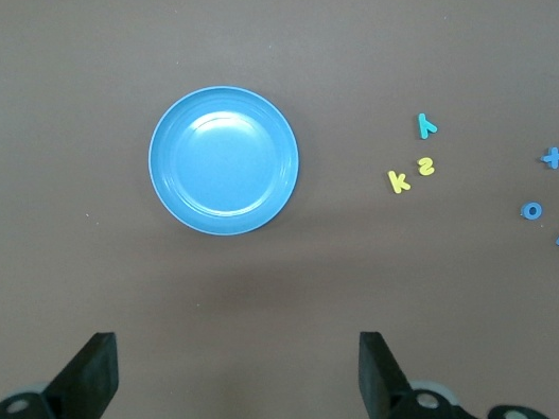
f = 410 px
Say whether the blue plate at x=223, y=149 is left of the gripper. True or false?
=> true
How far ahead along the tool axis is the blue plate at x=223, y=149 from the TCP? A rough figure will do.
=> The blue plate at x=223, y=149 is 16 in ahead.
